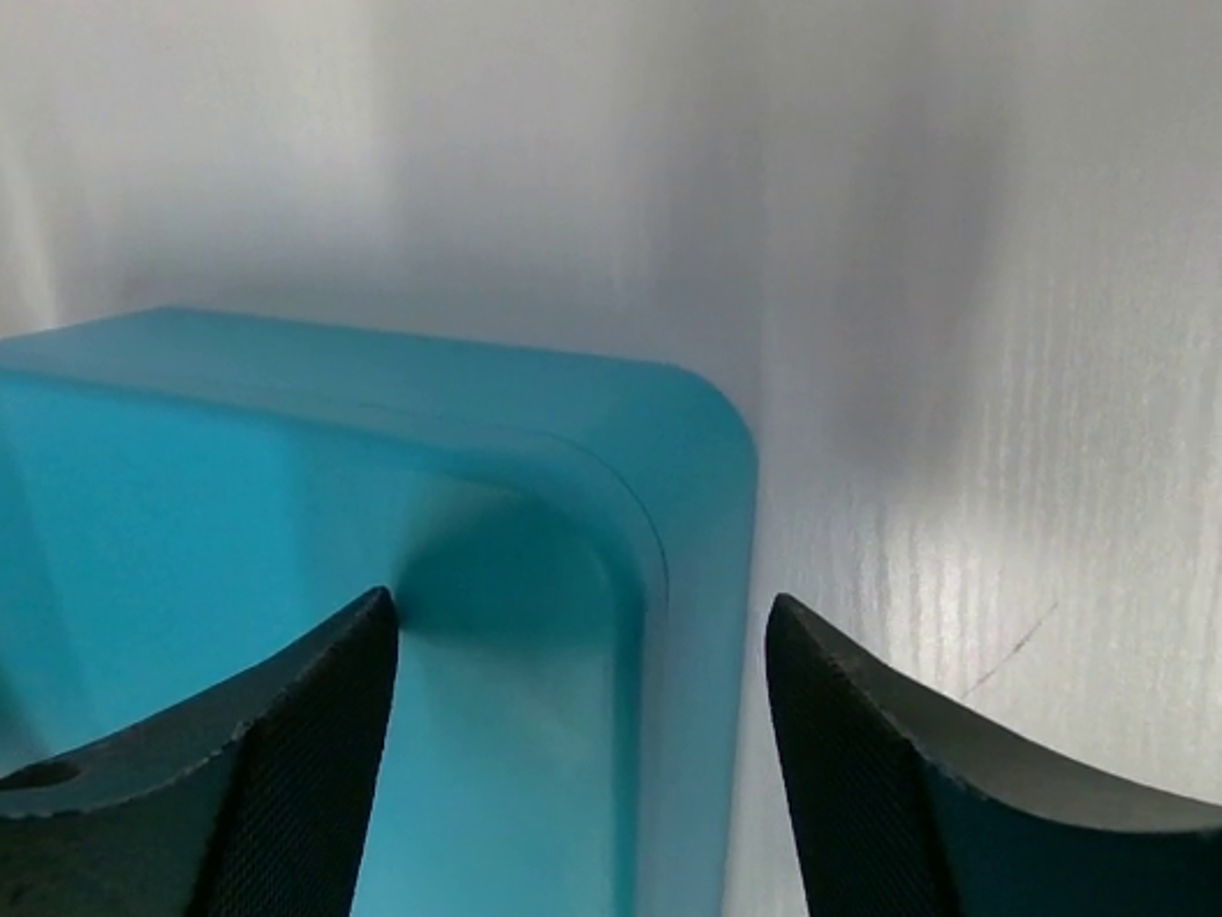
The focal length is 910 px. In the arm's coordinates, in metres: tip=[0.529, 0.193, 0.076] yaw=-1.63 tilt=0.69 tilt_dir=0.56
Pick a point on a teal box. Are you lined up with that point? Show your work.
Teal box: at (158, 489)
Where the gripper would land if lowered straight down: (578, 608)
Offset right in the picture ≈ -0.083 m
Offset up in the picture ≈ 0.012 m
Picture right, in the arm's axes = (cos(yaw), sin(yaw)) = (cos(-1.63), sin(-1.63)) = (-0.059, -0.998)
Picture up, in the arm's axes = (-sin(yaw), cos(yaw)) = (0.998, -0.059)
Move = offset right × picture right + offset up × picture up = -0.083 × (-0.059, -0.998) + 0.012 × (0.998, -0.059) = (0.017, 0.082) m
New position = tip + move = (0.529, 0.193) + (0.017, 0.082) = (0.546, 0.275) m
Length of the move = √(0.017² + 0.082²) = 0.084 m
Lined up (within 0.02 m)? 0.084 ≥ 0.02, so no
